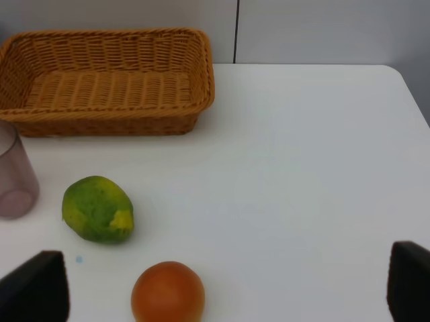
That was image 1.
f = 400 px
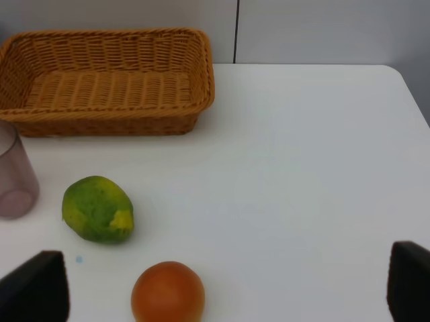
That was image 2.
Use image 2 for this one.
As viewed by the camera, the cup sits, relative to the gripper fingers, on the left.
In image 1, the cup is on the left.
